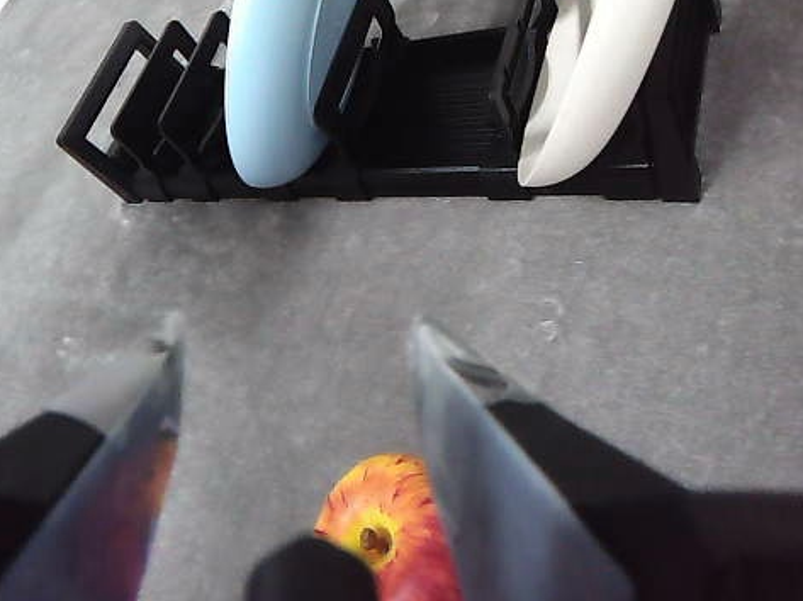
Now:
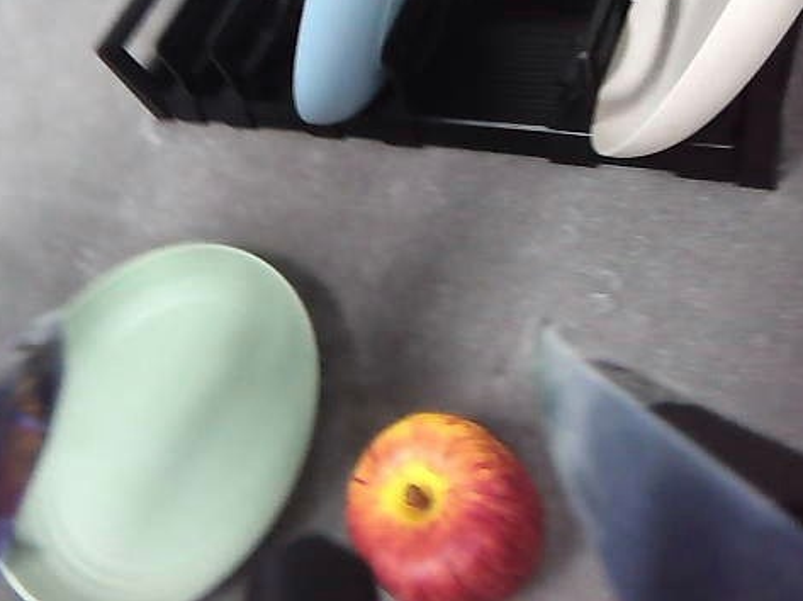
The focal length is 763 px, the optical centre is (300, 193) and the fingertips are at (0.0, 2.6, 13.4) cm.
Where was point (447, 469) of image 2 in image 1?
[397, 509]
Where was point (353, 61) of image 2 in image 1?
[284, 125]
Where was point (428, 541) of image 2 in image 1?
[387, 582]
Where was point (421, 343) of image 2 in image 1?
[385, 391]
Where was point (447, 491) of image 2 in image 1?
[399, 531]
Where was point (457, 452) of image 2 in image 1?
[405, 490]
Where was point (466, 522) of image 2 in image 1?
[418, 559]
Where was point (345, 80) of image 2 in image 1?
[280, 144]
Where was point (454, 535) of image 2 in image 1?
[408, 574]
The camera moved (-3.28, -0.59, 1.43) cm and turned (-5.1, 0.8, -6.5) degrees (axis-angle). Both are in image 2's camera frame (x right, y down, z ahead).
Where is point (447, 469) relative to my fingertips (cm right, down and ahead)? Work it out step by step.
Match in image 1: (397, 509)
Lens distortion: small
Without the rotation = (397, 509) rotated by (5.1, -0.8, 6.5) degrees = (352, 440)
Shift in x = 352 - 447 = -95 px
Pixels from centre = 352 - 300 = 52 px
Depth = (focal length · move right - pixels from centre · move ahead) / shift = (763 · (-3.28) - 52 · 1.43) / (-95) = (-2502.64 - 74.36) / (-95) = -2577 / (-95) = 27.1 cm
Right of the camera = (x - centre x) · depth / focal length = (447 - 300) · 27.1 / 763 = 5.2 cm
Down from the camera = (y - centre y) · depth / focal length = (469 - 193) · 27.1 / 763 = 9.8 cm
Offset = (right, down, depth) - fingertips = (5.2, 9.8, 27.1) - (0.0, 2.6, 13.4) = (5.2, 7.2, 13.7) cm
Between the fingers? no
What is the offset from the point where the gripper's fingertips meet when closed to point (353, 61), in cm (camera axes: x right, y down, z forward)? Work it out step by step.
Match in image 1: (284, 125)
Lens distortion: small
Without the rotation = (284, 125) rotated by (5.1, -0.8, 6.5) degrees = (285, 54)
Shift in x = 285 - 353 = -68 px
Pixels from centre = 285 - 300 = -15 px
Depth = (focal length · move right - pixels from centre · move ahead) / shift = (763 · (-3.28) - (-15) · 1.43) / (-68) = (-2502.64 - (-21.45)) / (-68) = -2481.19 / (-68) = 36.5 cm
Right of the camera = (x - centre x) · depth / focal length = (353 - 300) · 36.5 / 763 = 2.5 cm
Down from the camera = (y - centre y) · depth / focal length = (61 - 193) · 36.5 / 763 = -6.3 cm
Offset = (right, down, depth) - fingertips = (2.5, -6.3, 36.5) - (0.0, 2.6, 13.4) = (2.5, -8.9, 23.1) cm
Between the fingers? no
